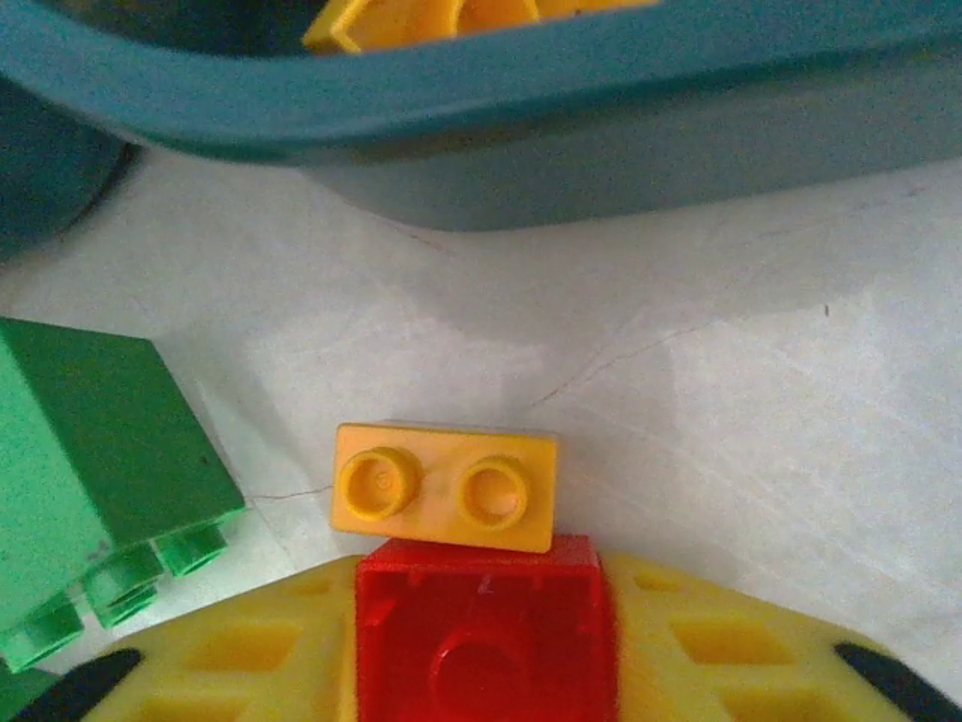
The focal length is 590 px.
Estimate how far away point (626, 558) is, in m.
0.086
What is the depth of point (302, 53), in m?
0.104
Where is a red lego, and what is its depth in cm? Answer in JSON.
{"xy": [484, 632], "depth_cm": 7.2}
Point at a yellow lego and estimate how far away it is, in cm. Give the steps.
Pixel: (447, 482)
Edge pixels: (335, 479), (555, 495)
Apparent size = sqrt((555 - 335)^2 + (495 - 479)^2) = 221 px
Physical size ≈ 3.0 cm
Distance = focal length * physical size / apparent size = 590 * 3.0 / 221 = 8.0 cm
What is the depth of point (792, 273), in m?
0.093
